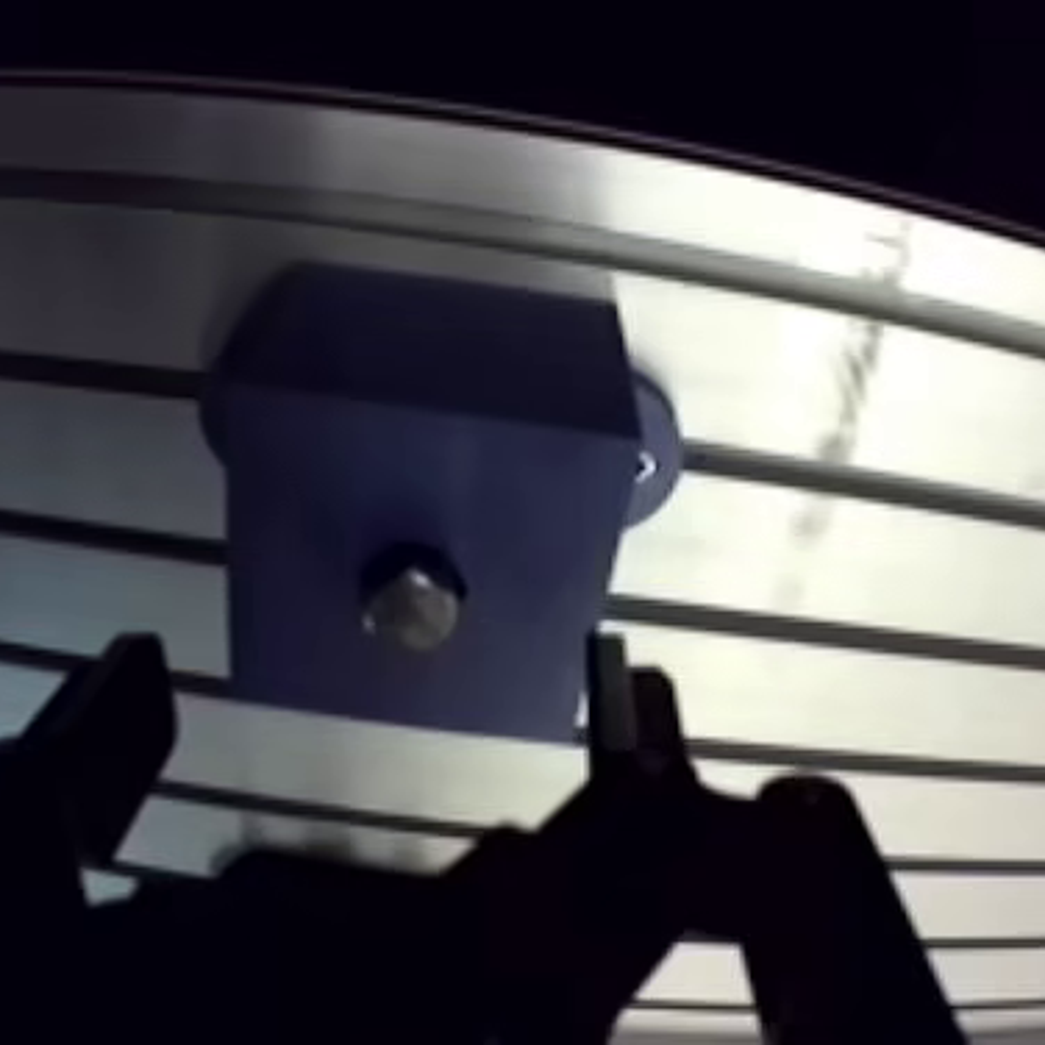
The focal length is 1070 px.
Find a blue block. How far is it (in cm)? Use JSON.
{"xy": [421, 418], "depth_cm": 18.5}
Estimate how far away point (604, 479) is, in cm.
19.3
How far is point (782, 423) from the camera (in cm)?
26.4
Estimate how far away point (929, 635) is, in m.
0.307
